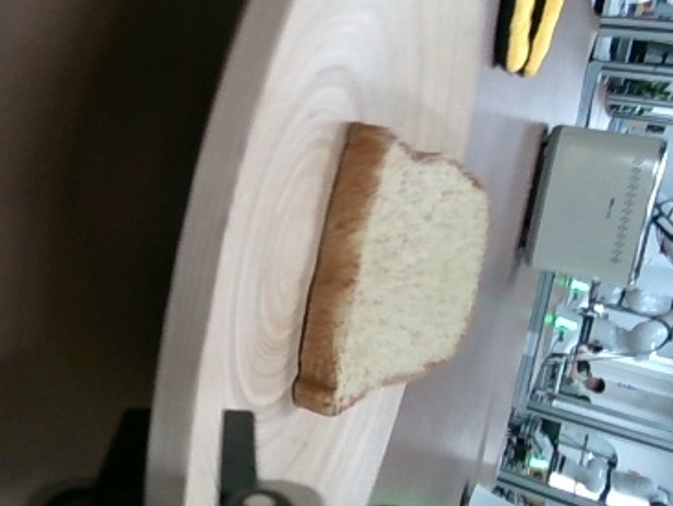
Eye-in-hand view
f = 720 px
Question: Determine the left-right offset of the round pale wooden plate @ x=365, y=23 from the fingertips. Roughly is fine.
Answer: Right by 6cm

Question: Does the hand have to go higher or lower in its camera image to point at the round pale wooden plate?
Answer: Up

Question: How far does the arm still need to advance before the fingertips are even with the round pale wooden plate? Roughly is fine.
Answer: 9cm

